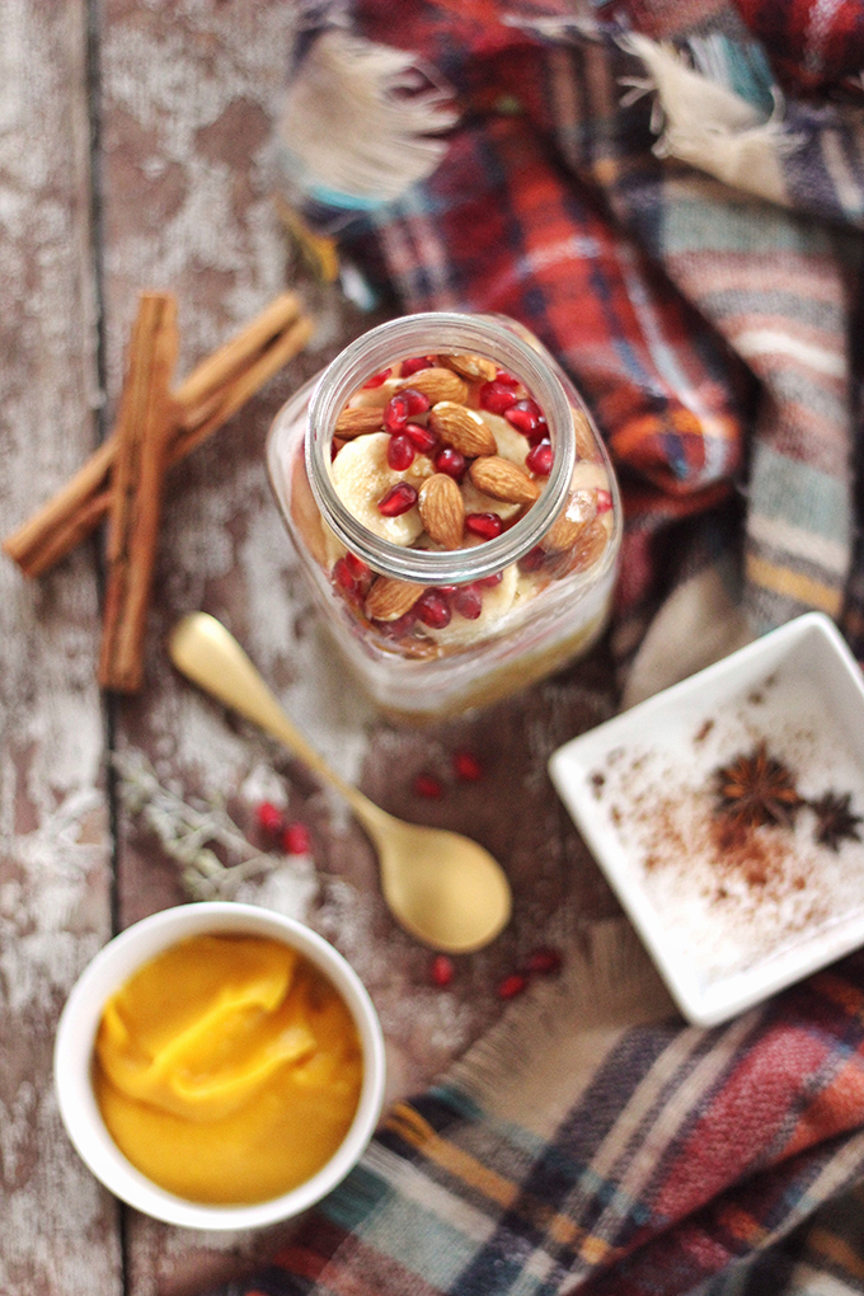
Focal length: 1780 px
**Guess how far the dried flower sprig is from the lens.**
roughly 0.509 m

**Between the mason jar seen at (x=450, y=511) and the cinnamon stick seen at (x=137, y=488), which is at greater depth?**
the cinnamon stick

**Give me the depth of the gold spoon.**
roughly 0.501 m

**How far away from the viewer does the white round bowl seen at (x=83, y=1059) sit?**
roughly 0.475 m

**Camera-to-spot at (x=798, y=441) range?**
roughly 0.487 m

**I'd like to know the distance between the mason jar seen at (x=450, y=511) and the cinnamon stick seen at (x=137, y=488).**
roughly 0.128 m

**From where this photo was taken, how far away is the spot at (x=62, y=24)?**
roughly 0.535 m

